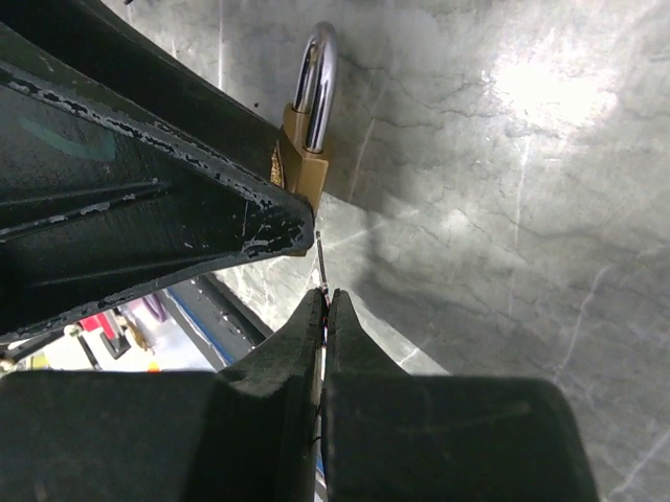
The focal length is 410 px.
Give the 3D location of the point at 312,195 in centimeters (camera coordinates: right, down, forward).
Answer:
(-0.8, -1.4, 10.6)

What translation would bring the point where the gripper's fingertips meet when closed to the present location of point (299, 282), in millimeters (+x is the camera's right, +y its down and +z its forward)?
(-14, -3, 38)

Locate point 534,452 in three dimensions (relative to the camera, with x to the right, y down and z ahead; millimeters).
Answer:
(14, 15, 30)

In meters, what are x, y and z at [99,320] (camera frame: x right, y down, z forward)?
(-0.804, 0.238, 1.350)

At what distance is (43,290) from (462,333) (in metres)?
0.108

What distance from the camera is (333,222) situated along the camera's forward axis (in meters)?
0.145

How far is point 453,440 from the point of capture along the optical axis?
3.0 cm

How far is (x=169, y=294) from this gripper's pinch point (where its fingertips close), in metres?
0.314

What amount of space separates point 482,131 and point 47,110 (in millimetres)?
86

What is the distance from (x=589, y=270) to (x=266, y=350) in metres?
0.070

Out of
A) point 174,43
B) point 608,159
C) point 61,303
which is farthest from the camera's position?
point 174,43

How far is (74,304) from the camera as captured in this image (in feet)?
0.303

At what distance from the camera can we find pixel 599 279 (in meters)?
0.083

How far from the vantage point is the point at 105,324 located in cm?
136.7

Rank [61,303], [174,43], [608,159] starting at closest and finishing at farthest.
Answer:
[608,159]
[61,303]
[174,43]

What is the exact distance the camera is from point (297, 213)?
0.102m

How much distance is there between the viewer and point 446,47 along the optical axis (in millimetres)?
86

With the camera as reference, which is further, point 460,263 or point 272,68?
point 272,68

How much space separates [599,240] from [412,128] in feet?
0.159

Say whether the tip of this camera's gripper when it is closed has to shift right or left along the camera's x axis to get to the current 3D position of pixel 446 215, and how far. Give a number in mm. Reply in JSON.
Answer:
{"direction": "right", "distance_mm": 32}

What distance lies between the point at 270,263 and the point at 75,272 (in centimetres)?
10.9

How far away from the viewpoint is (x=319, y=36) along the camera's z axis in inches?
3.73

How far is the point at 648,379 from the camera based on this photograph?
84 millimetres

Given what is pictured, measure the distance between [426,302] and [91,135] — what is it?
9.6cm

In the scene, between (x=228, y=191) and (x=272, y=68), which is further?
(x=272, y=68)

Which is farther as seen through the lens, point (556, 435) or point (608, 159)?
point (608, 159)

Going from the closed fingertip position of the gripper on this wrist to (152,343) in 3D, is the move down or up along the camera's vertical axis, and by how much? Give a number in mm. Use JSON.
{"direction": "down", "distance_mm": 162}
